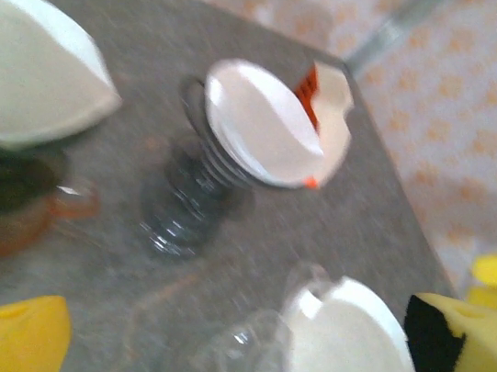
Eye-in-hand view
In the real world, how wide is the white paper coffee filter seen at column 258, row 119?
10.7 cm

